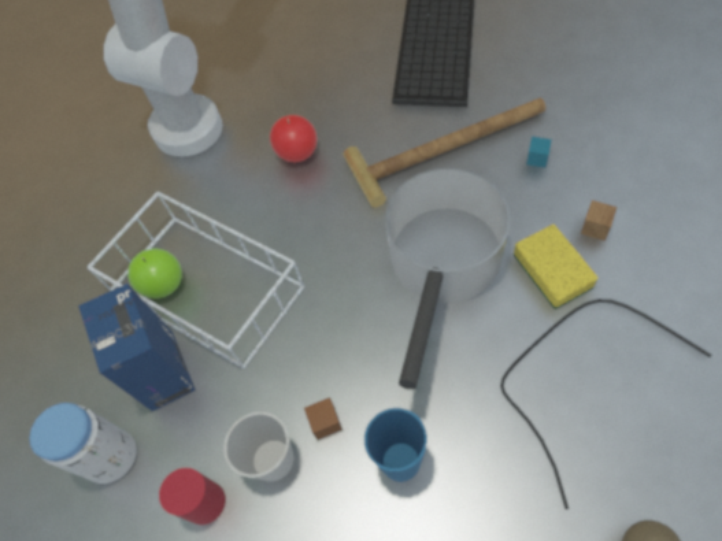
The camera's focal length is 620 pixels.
The estimated depth of the cube located at x=539, y=152 from the camera is 95.8 cm.
The distance from the point at x=415, y=208 to the jar located at x=82, y=443 is 53.4 cm.
When the point at x=77, y=160 and the point at x=533, y=452 are compared by camera distance, the farther is the point at x=77, y=160.
The real-world distance between the cube located at x=539, y=152 and the point at x=347, y=423 is approximately 50.6 cm.
The cup located at x=259, y=447 is at a depth of 80.7 cm.
The point at x=347, y=423 appears at a camera distance of 81.3 cm.
distance from the cup located at x=259, y=447 to the point at x=533, y=452 is roughly 34.9 cm
